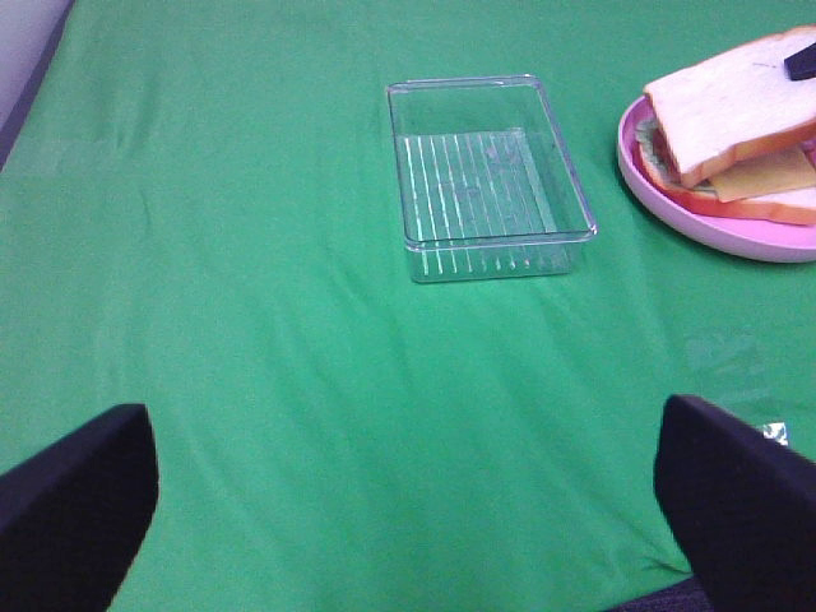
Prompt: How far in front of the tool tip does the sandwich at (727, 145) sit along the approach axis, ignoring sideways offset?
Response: Something like 36.4 centimeters.

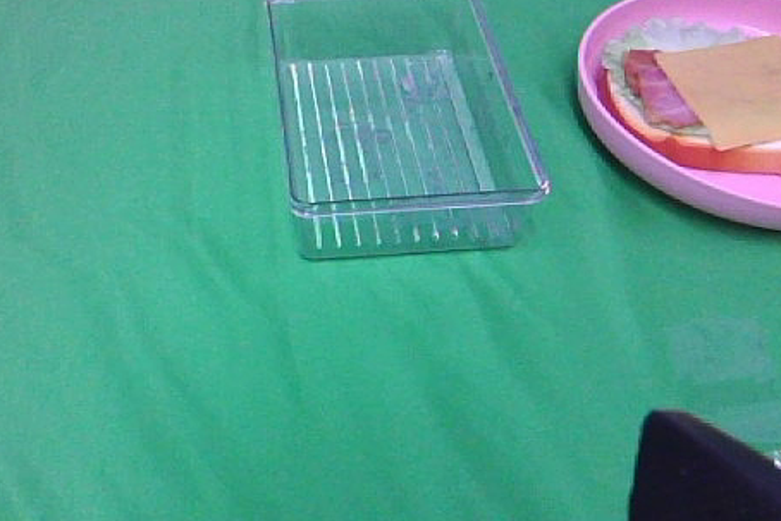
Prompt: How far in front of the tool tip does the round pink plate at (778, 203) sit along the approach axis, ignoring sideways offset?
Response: Something like 32.6 centimeters.

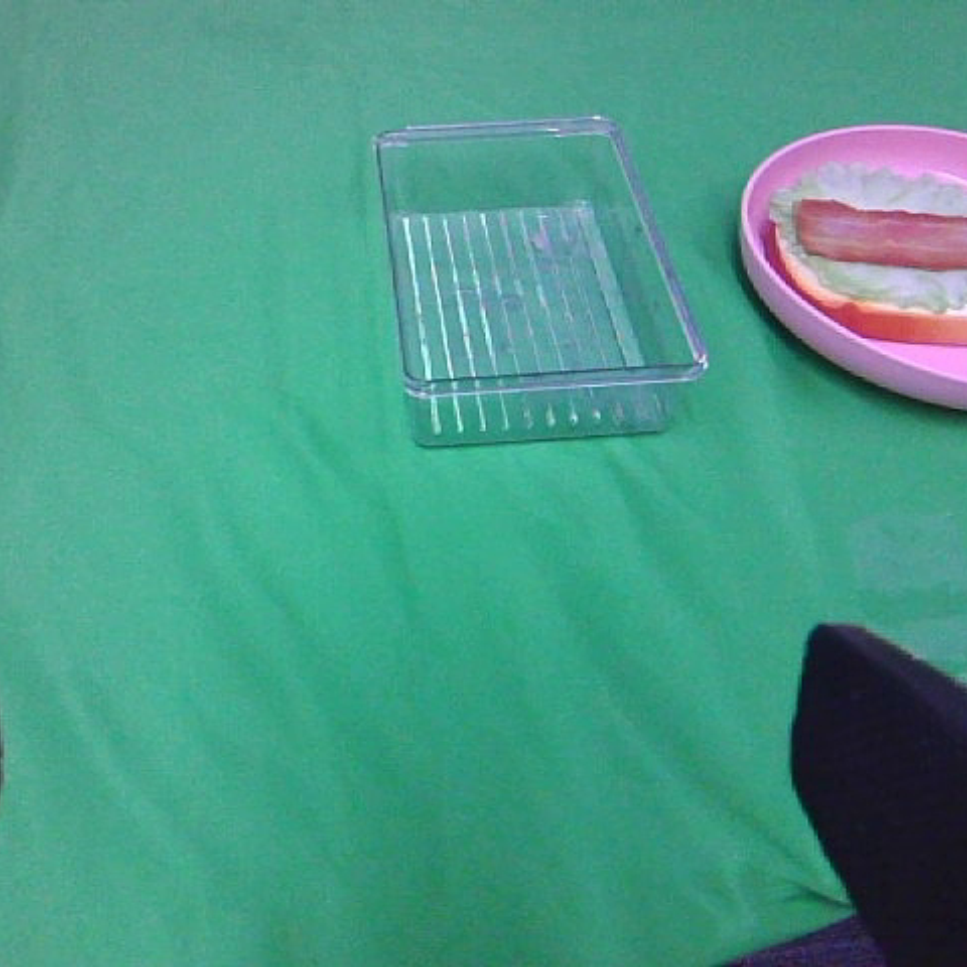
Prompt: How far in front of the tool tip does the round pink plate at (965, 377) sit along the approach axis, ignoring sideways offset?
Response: Something like 32.6 centimeters.

